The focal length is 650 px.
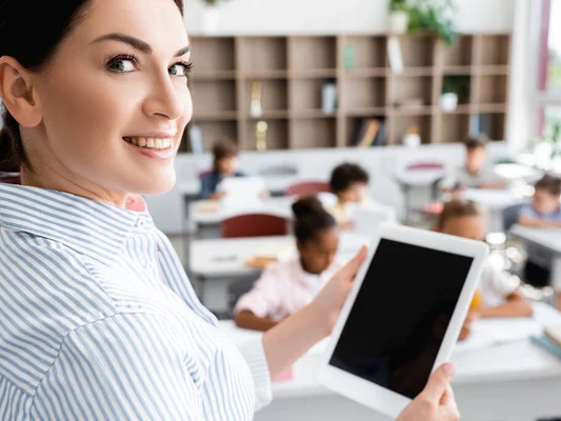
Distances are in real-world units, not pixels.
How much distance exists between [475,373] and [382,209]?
2149 mm

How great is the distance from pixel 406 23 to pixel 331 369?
6.32 metres

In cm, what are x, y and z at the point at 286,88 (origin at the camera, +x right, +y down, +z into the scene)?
(7, -131, 700)

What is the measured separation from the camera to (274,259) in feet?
10.9

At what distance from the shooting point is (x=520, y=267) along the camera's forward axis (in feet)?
13.0

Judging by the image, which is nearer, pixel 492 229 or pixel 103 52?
pixel 103 52

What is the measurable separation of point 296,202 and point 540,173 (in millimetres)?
3499

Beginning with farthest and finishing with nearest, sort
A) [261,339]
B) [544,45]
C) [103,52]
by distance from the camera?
[544,45]
[261,339]
[103,52]

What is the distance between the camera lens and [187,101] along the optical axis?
757mm

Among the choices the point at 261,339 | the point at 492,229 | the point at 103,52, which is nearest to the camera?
the point at 103,52

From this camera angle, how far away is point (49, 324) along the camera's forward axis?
0.59 metres

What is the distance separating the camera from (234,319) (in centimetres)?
239

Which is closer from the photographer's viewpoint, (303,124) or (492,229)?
(492,229)

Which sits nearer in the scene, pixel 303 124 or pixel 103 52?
pixel 103 52

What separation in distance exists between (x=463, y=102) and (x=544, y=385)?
18.4 feet

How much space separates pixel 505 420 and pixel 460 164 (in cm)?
515

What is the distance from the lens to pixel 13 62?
27.6 inches

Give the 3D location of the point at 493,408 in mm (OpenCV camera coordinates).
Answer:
(664, 619, 2023)

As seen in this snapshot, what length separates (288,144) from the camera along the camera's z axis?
23.1 feet

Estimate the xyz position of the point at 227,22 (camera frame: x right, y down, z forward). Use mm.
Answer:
(-558, -1992, 6872)

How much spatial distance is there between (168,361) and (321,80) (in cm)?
665

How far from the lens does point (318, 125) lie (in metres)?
7.17

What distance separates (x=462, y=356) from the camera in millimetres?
2037
